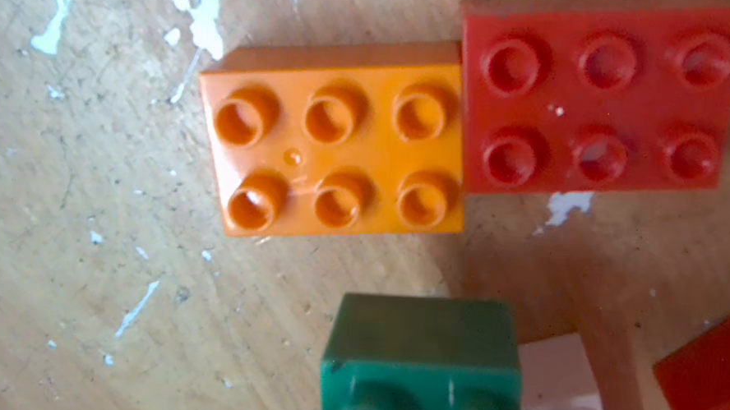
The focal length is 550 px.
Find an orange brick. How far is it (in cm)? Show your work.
Pixel: (331, 122)
Opposite edges: (210, 142), (460, 137)
Size in the image = √((460 - 210)² + (142 - 137)²) = 250 px
Actual size ≈ 4.6 cm
Distance = focal length × actual size / size in the image = 550 × 4.6 / 250 = 10.1 cm
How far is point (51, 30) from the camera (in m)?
0.118
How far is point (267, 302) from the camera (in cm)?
13.8
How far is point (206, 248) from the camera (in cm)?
13.4
